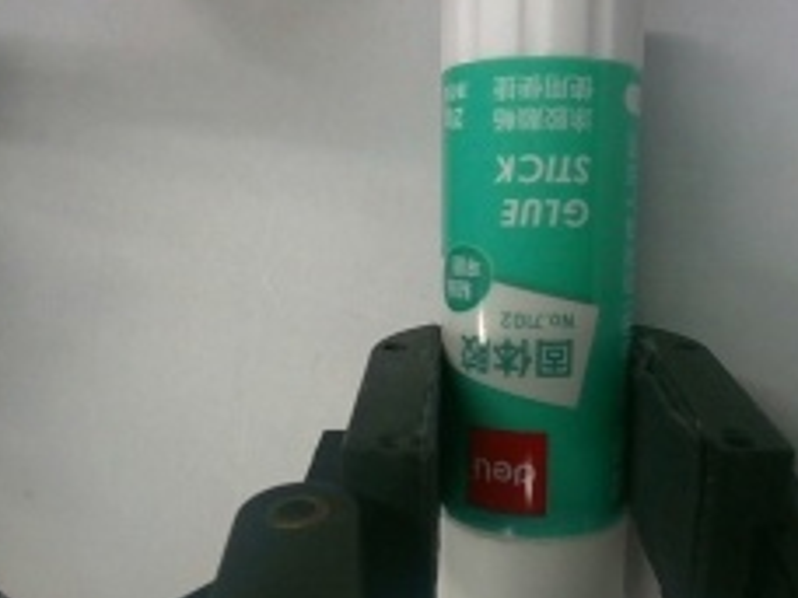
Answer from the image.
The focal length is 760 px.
**Question:** Guess the length of the green label. Tell me briefly.
**Answer:** The physical length of the green label comes to roughly 5cm.

**Question:** Please tell me the depth of the green label as seen from the camera. Tell me briefly.
**Answer:** The estimated depth of the green label from the camera is 7cm.

**Question:** What's the minimum gripper opening that fits around the green label? Tell me briefly.
**Answer:** The green label has a width of 2cm.

